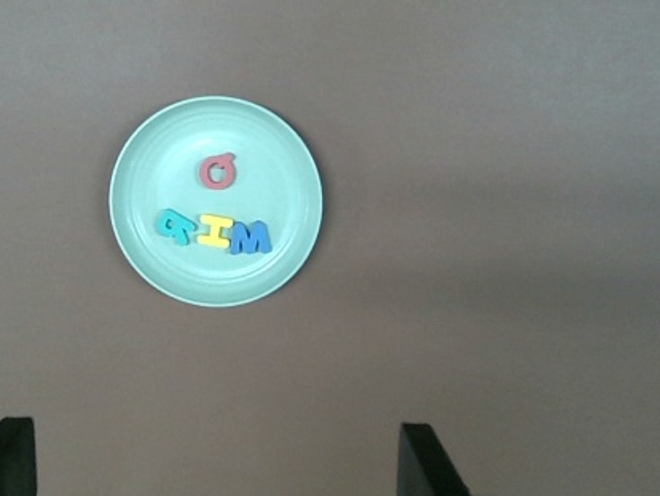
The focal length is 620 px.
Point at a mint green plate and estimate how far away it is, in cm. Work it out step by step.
Location: (275, 190)
Edge pixels: (109, 200), (321, 200)
Apparent size = 321 - 109 = 212 px
Physical size: about 19.8 cm
Depth = focal length * physical size / apparent size = 620 * 19.8 / 212 = 57.9 cm
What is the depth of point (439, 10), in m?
0.564
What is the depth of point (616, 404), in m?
0.633
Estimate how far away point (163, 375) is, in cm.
63.7
